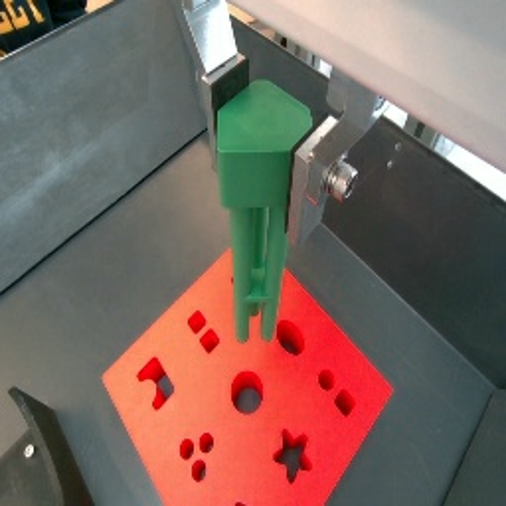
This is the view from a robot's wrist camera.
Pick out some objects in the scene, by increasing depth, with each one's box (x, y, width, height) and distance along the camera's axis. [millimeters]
1. red board with holes: [103, 253, 288, 253]; 323 mm
2. black plastic bracket: [0, 387, 93, 119]; 344 mm

